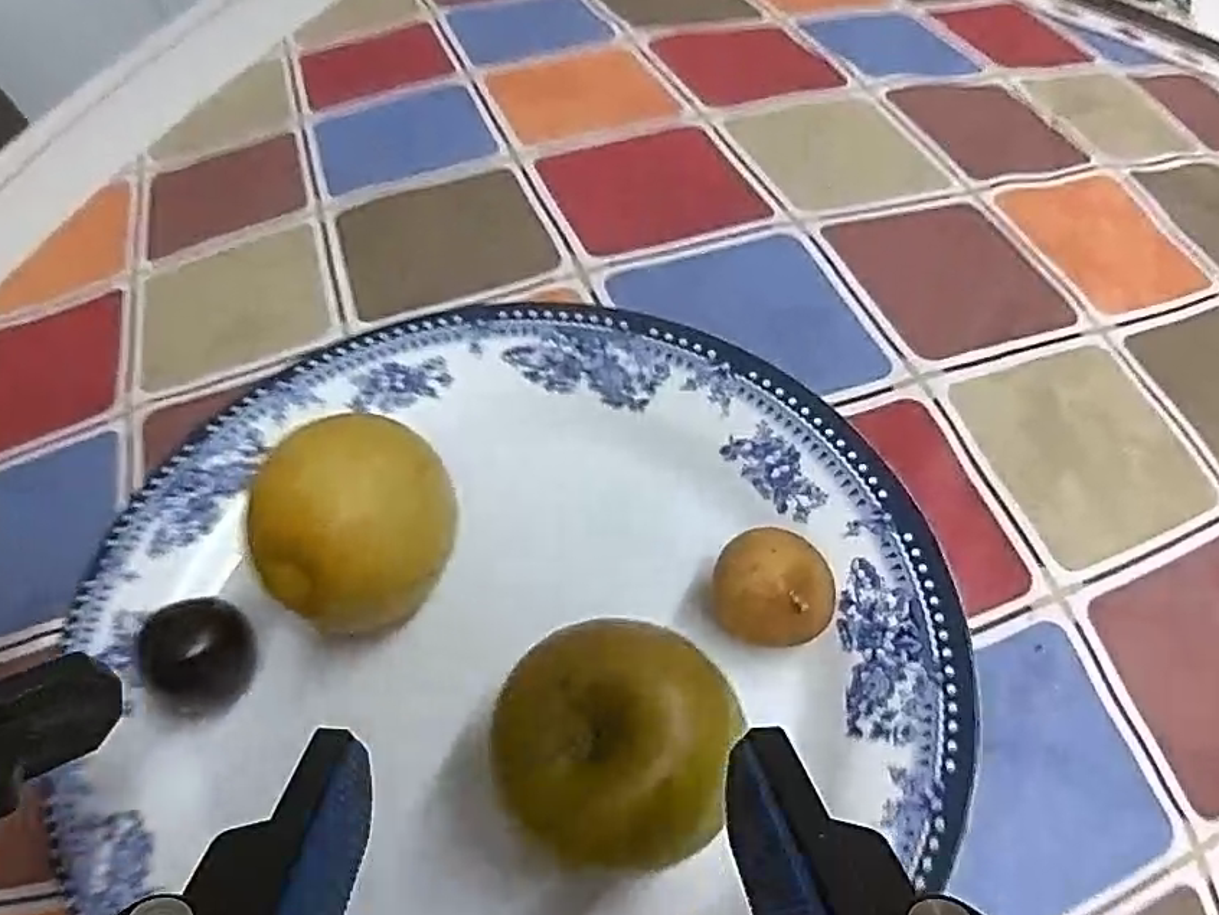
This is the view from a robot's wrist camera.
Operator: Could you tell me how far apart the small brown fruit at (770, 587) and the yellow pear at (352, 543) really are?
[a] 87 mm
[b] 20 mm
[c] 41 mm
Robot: [a]
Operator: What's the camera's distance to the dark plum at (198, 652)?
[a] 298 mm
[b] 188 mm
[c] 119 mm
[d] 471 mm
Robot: [b]
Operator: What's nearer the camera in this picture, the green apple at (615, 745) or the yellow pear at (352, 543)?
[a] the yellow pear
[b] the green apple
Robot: [b]
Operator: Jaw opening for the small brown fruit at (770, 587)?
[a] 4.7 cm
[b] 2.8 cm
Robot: [b]
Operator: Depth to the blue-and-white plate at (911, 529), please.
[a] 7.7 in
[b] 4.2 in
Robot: [a]
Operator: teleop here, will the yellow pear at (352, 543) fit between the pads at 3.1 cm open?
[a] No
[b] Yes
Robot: [a]
